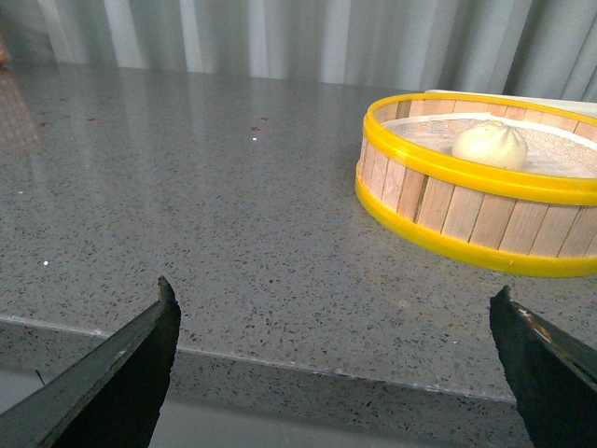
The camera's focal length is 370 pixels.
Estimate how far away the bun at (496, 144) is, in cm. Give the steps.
Physical size ≈ 5.4 cm
Endpoints: (459, 136), (527, 151)
Size in the image = √((527 - 459)² + (151 - 136)²) = 70 px
Distance from the camera = focal length × physical size / size in the image = 370 × 5.4 / 70 = 28.5 cm
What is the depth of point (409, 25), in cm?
68.8
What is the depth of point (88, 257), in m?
0.23
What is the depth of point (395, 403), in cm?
17.2
